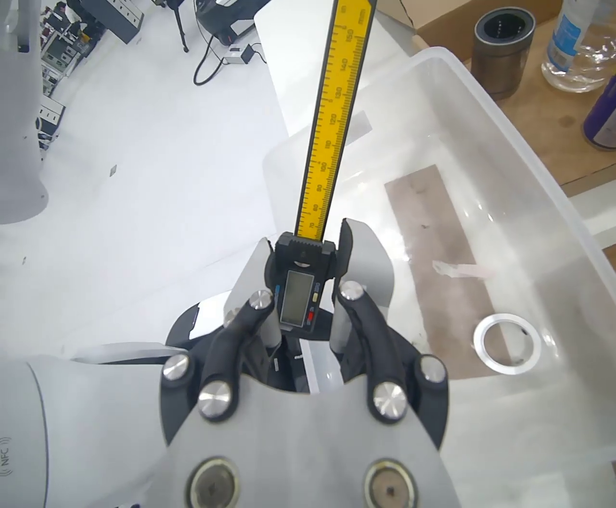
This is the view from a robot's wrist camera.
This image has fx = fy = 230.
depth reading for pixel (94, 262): 2014 millimeters
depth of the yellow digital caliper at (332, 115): 94 millimeters
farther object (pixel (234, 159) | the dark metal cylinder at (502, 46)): pixel (234, 159)
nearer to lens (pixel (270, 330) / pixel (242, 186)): pixel (270, 330)
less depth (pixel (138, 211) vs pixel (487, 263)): pixel (487, 263)
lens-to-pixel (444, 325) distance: 218 millimeters
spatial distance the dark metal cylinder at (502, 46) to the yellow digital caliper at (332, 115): 222 millimeters
